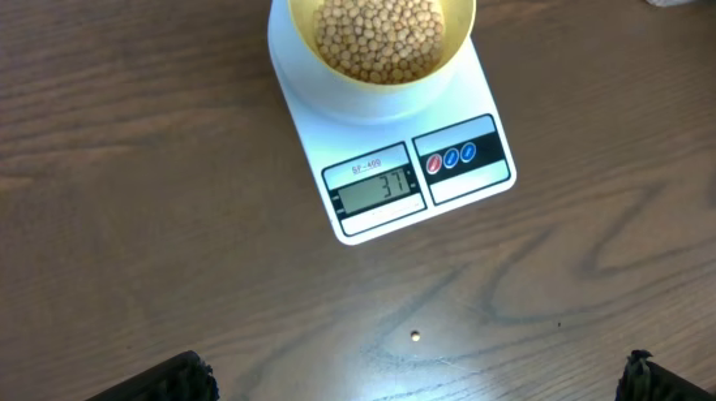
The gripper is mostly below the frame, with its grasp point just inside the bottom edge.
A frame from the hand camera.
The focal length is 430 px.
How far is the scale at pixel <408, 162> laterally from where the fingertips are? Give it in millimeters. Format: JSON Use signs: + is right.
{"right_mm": -8}
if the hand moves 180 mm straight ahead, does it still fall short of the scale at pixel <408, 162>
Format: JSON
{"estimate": true}
